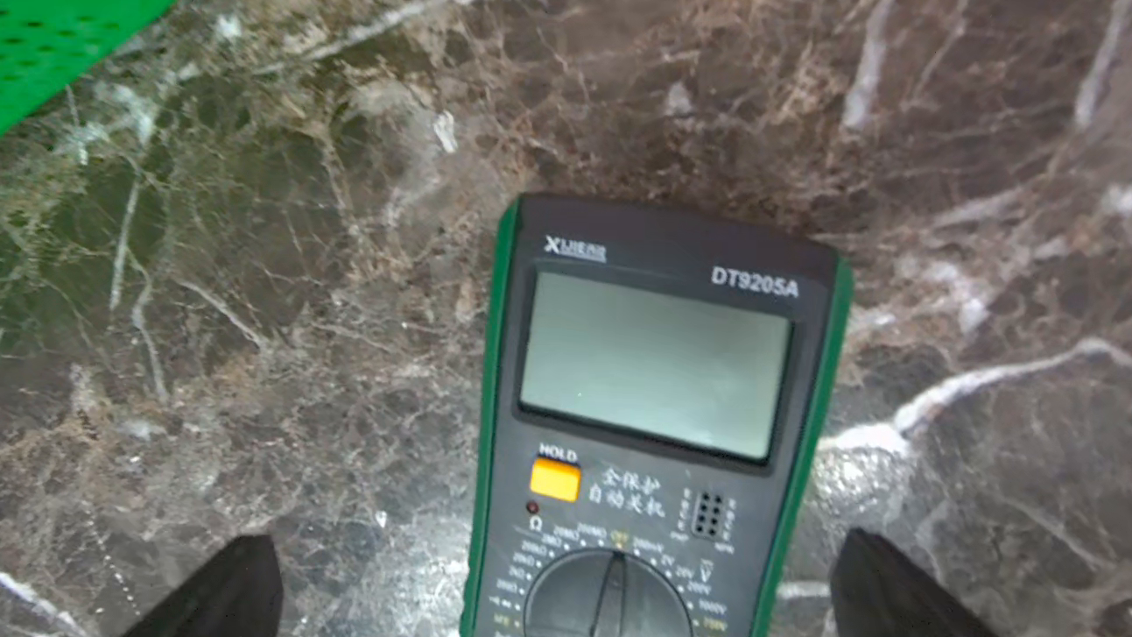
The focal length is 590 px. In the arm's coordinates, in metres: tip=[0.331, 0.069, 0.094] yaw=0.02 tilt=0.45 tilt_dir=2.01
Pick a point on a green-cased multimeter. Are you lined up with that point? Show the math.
Green-cased multimeter: pixel (650, 428)
Spot straight below the gripper: (599, 437)
Gap right in the image ~ 0.013 m
Gap up in the image ~ 0.003 m
Image right, in the arm's axes = (cos(yaw), sin(yaw)) = (cos(0.02), sin(0.02)) = (1.000, 0.020)
Image up, in the arm's axes = (-sin(yaw), cos(yaw)) = (-0.020, 1.000)
Move = gap right * image right + gap up * image up = 0.013 * (1.000, 0.020) + 0.003 * (-0.020, 1.000) = (0.013, 0.003) m
New position = tip + move = (0.331, 0.069) + (0.013, 0.003) = (0.344, 0.072) m
Distance to move = sqrt(0.013**2 + 0.003**2) = 0.013 m
Lined up (within 0.02 m)? 0.013 < 0.02, so yes
